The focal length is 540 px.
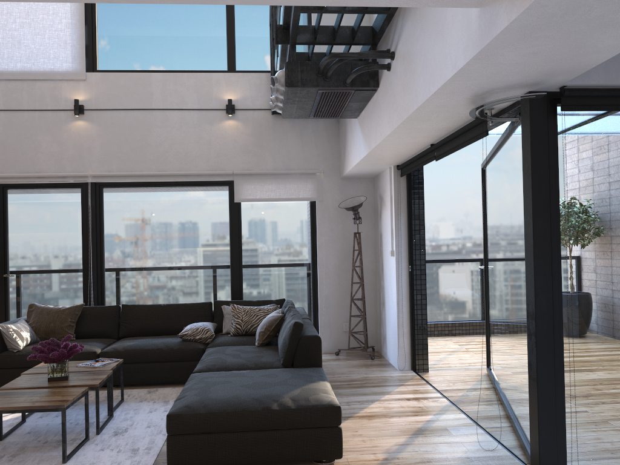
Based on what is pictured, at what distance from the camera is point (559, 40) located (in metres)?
2.11

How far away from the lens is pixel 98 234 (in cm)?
616

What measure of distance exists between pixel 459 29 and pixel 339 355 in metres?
4.40

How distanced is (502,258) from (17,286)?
17.1 feet

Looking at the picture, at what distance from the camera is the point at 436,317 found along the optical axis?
7551mm

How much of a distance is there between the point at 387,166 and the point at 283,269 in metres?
1.79

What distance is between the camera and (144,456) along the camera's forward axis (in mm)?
3268

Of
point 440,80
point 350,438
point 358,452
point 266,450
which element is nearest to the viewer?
point 440,80

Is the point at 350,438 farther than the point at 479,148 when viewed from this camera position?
No

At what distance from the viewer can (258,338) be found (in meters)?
4.85

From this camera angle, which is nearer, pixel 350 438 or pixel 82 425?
pixel 350 438

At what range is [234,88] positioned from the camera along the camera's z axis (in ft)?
20.5

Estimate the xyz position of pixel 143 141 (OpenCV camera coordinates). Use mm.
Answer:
(-1908, -1141, 6162)

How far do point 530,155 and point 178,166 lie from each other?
432cm

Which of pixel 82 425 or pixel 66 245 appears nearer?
pixel 82 425

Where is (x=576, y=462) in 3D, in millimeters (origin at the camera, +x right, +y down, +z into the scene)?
(1415, 1178, 2856)

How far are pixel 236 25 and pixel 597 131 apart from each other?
4.63 metres

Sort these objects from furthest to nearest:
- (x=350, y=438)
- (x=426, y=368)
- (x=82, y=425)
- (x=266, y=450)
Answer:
(x=426, y=368) → (x=82, y=425) → (x=350, y=438) → (x=266, y=450)

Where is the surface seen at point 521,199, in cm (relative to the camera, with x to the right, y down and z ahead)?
(128, -25, 325)

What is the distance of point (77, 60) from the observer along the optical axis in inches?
240

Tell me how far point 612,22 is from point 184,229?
5070 millimetres

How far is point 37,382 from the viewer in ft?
12.3

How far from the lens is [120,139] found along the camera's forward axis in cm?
614
